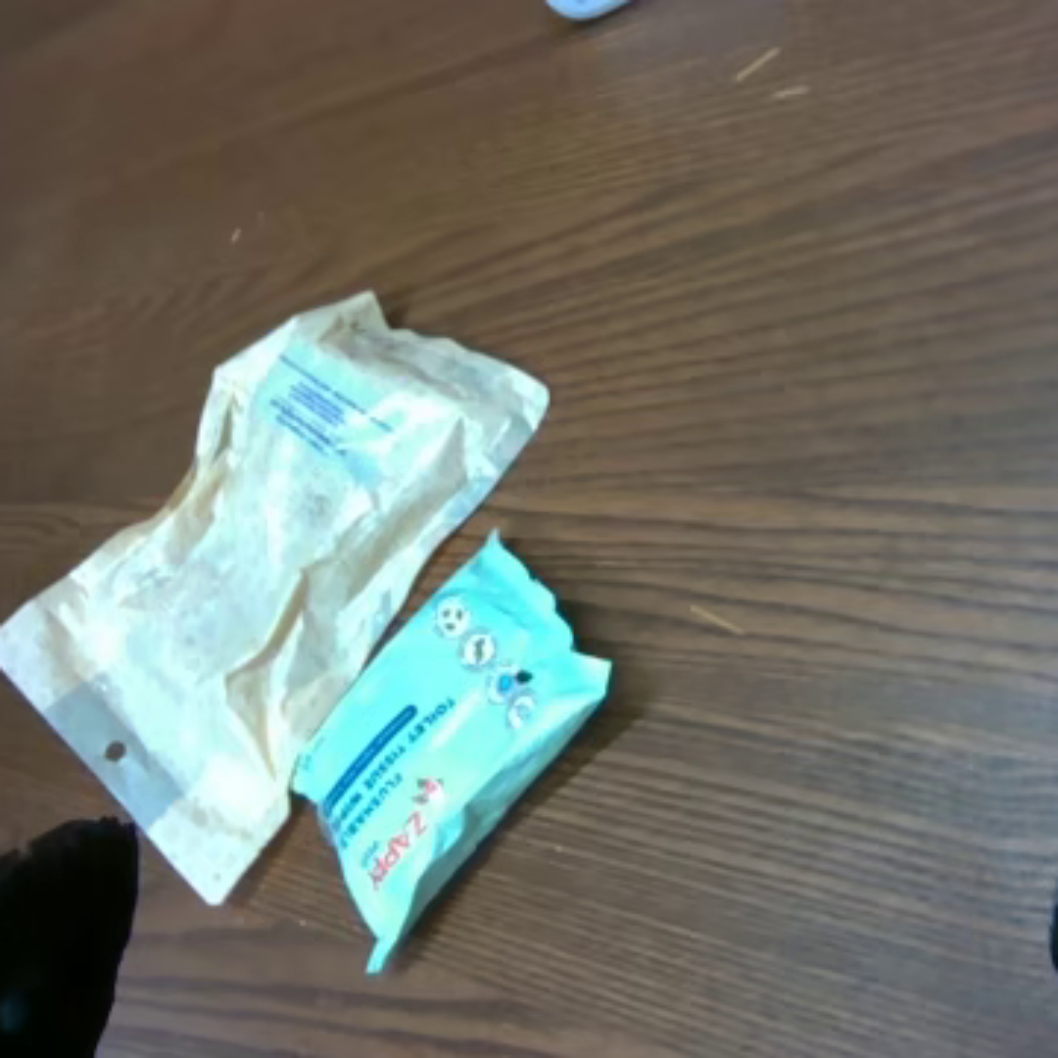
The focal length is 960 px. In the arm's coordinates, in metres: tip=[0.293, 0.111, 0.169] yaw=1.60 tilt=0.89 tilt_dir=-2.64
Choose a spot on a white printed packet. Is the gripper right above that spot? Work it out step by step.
White printed packet: at (189, 648)
Going straight down, the gripper lands at: (932, 865)
Offset right in the image ≈ -0.274 m
Offset up in the image ≈ 0.080 m
Image right, in the arm's axes = (cos(yaw), sin(yaw)) = (cos(1.60), sin(1.60)) = (-0.029, 1.000)
Image up, in the arm's axes = (-sin(yaw), cos(yaw)) = (-1.000, -0.029)
Move = offset right × image right + offset up × image up = -0.274 × (-0.029, 1.000) + 0.080 × (-1.000, -0.029) = (-0.072, -0.276) m
Target = tip + move = (0.293, 0.111) + (-0.072, -0.276) = (0.221, -0.165) m
Length of the move = √((-0.072)² + (-0.276)²) = 0.285 m
Lined up (within 0.02 m)? 0.285 ≥ 0.02, so no
